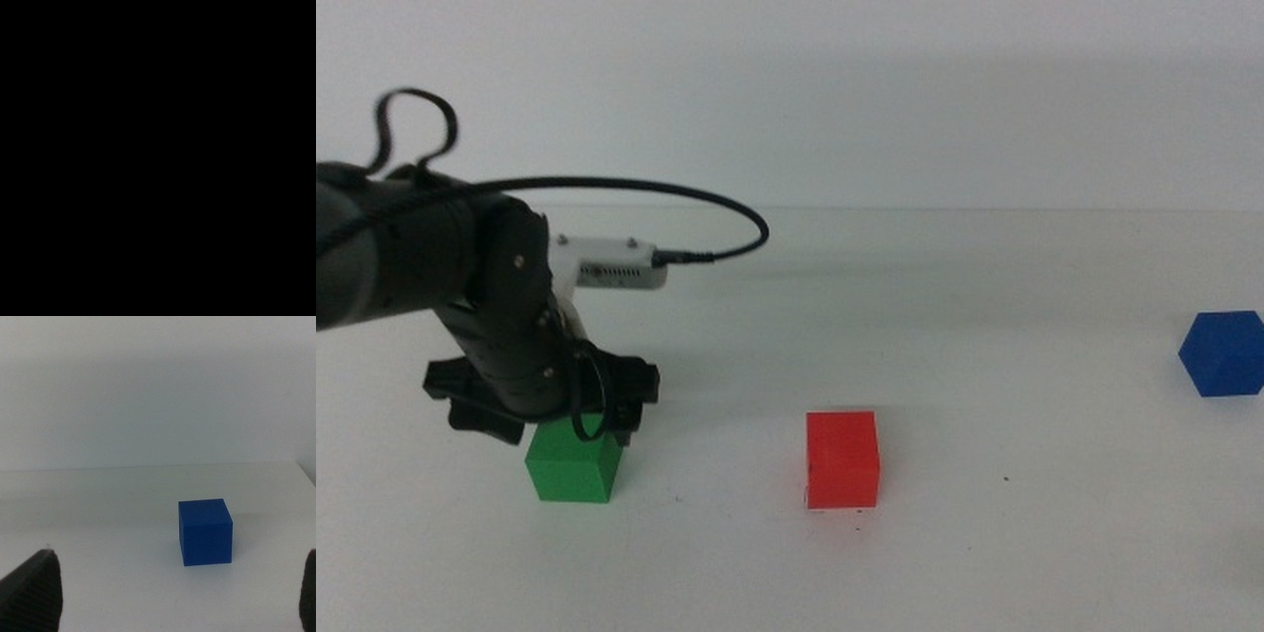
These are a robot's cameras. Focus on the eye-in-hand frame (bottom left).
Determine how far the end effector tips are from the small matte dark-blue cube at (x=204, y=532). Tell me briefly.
I estimate 28.0 cm.
